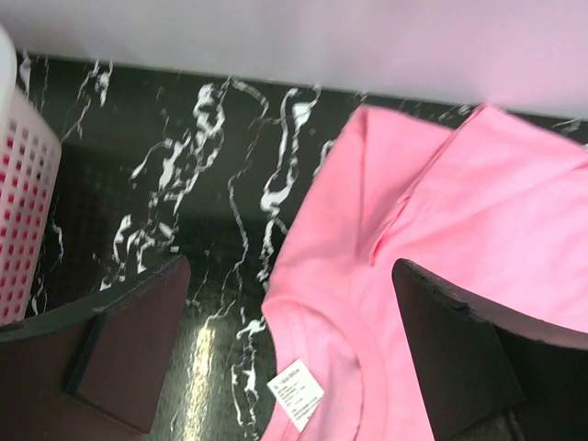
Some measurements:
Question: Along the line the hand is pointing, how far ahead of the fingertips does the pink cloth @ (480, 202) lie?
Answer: 11.1 cm

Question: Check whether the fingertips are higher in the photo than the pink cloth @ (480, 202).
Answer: No

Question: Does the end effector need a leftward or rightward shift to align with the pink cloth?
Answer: Right

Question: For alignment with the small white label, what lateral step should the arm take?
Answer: 0.3 cm to the right

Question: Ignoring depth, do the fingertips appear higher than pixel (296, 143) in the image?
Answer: No

